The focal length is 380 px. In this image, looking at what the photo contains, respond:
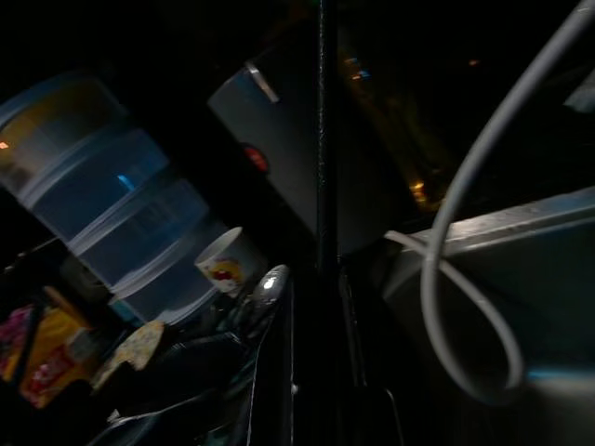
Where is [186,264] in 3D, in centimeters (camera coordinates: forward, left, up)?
(61.1, 18.2, -7.7)

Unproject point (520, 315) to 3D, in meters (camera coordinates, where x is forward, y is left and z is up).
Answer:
(0.380, -0.226, -0.100)

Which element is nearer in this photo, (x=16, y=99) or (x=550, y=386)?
(x=550, y=386)

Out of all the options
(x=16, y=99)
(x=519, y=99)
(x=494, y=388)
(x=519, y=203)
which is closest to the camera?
(x=519, y=99)

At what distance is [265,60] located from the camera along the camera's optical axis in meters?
0.356

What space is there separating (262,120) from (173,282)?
34.7cm

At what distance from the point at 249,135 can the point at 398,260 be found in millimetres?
215

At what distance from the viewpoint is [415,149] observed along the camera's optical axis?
38.5 centimetres

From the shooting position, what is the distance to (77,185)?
21.65 inches

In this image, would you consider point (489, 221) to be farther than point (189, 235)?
No

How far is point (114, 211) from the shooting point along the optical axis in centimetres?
57.0

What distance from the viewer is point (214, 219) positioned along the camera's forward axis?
66.2cm

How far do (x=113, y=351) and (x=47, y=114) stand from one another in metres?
0.459

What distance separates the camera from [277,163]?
41.5 cm

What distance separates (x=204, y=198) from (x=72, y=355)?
348mm

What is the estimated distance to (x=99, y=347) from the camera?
0.710 m

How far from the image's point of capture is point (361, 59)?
1.163ft
